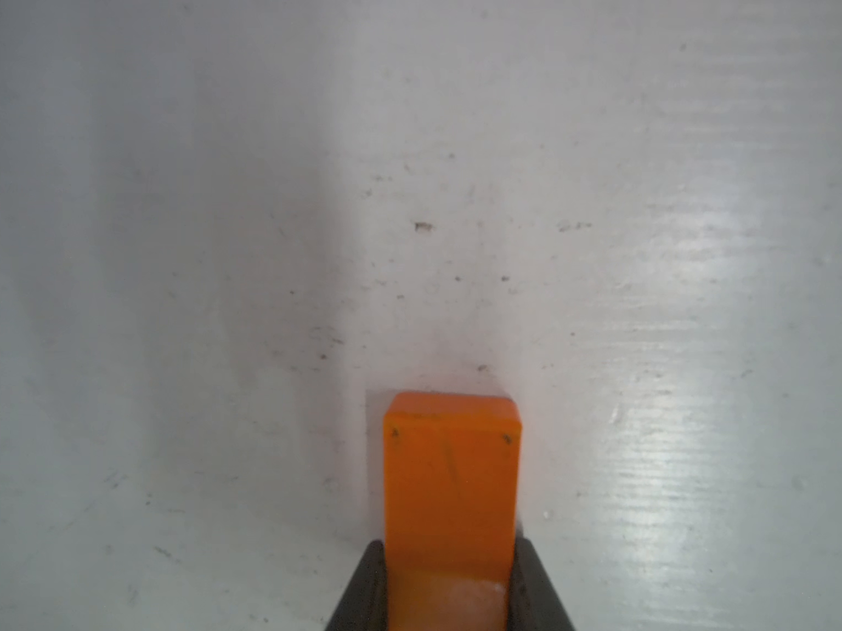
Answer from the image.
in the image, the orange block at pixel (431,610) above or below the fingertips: below
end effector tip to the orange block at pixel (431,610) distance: 1.7 cm
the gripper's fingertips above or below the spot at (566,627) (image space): above
